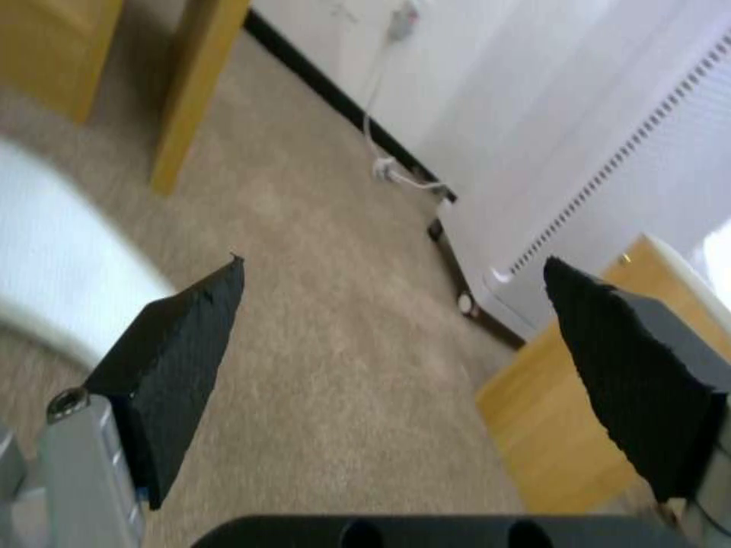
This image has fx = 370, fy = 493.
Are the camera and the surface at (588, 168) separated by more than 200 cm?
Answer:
no
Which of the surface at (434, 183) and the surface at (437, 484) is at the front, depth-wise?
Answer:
the surface at (437, 484)
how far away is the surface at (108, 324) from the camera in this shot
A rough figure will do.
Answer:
~32 cm
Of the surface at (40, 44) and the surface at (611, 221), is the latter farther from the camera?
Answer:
yes
